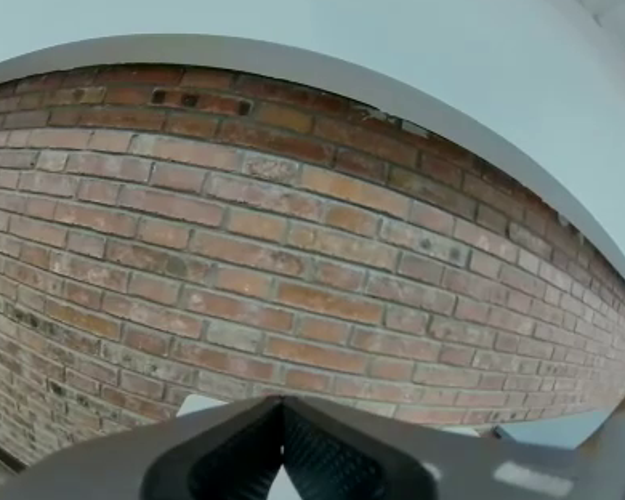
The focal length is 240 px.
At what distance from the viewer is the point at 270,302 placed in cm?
46.6

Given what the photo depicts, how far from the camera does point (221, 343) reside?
448 millimetres

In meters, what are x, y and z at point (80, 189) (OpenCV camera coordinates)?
(-0.505, -0.153, 0.398)

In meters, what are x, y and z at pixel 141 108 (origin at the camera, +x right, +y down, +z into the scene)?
(-0.359, -0.324, 0.422)

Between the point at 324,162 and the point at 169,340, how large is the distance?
1.610 ft

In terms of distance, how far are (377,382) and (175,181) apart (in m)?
0.619

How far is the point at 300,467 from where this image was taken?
3.11 inches

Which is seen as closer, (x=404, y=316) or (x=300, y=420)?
(x=300, y=420)

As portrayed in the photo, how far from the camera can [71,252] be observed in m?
0.392

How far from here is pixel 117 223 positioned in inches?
16.28

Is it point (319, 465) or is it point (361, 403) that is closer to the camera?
point (319, 465)

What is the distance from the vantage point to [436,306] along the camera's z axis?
527 millimetres

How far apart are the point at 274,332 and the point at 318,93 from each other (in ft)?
1.677

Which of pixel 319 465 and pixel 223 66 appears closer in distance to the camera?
pixel 319 465

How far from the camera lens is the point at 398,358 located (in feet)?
1.679

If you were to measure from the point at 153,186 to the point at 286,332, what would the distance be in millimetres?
408

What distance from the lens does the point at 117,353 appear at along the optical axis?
1.334 feet

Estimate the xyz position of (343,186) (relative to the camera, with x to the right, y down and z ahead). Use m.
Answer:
(0.064, -0.129, 0.491)

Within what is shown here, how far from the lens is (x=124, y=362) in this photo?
40.9 centimetres

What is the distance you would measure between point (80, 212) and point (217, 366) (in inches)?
18.16

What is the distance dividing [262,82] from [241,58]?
3.70 inches
